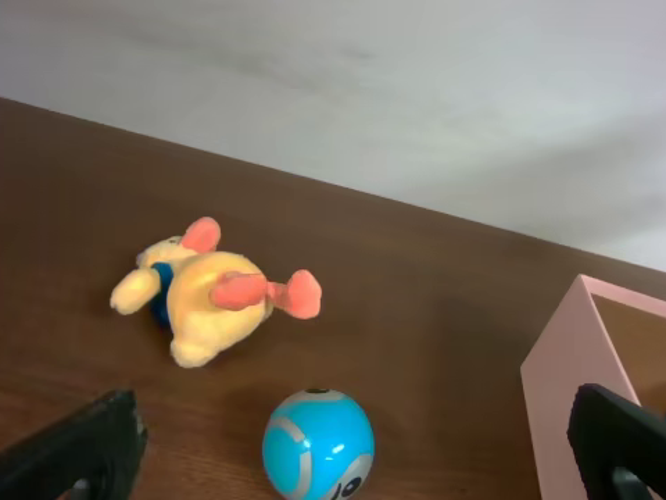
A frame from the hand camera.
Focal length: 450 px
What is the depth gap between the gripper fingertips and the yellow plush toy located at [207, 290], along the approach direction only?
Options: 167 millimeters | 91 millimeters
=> 167 millimeters
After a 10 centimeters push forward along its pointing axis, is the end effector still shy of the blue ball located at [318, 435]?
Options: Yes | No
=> No
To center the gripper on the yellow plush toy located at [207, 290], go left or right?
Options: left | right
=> left
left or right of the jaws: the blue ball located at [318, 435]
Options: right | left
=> left
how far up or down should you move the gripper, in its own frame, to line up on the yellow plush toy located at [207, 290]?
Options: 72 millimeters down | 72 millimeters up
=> 72 millimeters down
